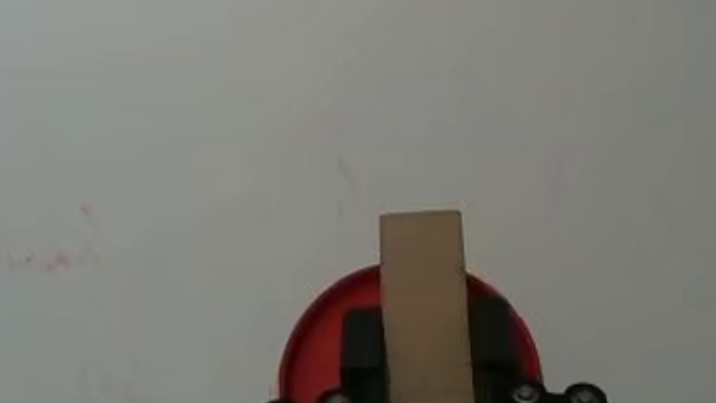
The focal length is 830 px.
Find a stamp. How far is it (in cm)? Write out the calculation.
Position in the image: (425, 324)
Endpoints: (384, 332), (468, 327)
Size in the image = sqrt((468 - 384)^2 + (332 - 327)^2) = 84 px
Physical size: about 1.7 cm
Depth = focal length * physical size / size in the image = 830 * 1.7 / 84 = 16.8 cm
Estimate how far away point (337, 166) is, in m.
0.258
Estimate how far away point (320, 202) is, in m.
0.252
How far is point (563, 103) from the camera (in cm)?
27.4
